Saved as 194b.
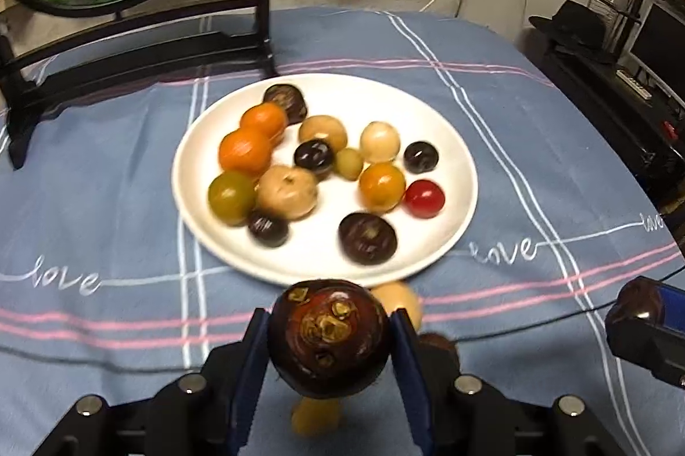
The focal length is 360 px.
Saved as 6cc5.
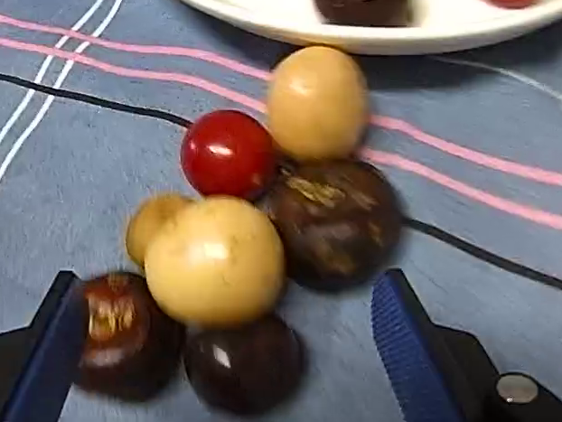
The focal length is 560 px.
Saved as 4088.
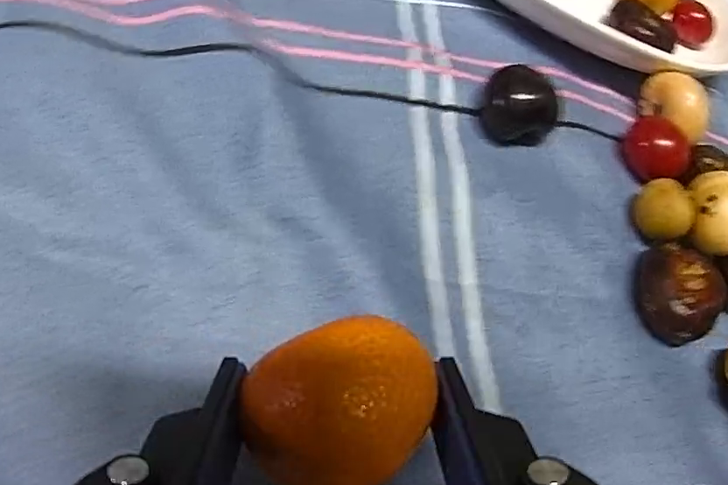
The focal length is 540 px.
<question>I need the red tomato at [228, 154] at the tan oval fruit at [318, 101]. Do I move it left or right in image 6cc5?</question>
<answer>right</answer>
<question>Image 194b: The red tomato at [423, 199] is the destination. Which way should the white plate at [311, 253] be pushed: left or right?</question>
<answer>right</answer>
